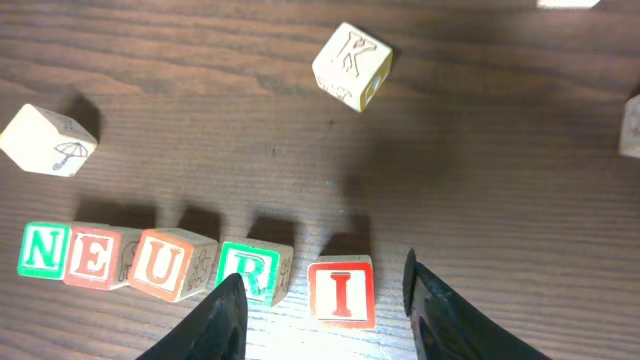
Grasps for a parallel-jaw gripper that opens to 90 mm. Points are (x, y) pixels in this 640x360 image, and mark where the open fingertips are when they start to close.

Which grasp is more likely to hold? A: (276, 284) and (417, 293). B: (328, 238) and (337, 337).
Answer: B

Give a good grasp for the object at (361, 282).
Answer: [[340, 348], [347, 225]]

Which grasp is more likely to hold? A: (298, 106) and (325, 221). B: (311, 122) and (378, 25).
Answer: B

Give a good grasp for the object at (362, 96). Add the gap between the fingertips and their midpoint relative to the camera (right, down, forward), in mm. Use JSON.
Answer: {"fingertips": [[315, 55], [391, 101]], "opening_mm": 53, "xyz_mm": [20, -58, 186]}

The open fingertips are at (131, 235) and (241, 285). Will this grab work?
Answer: No

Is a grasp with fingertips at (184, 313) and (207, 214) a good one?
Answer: Yes

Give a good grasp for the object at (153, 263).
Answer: [[163, 323], [205, 197]]

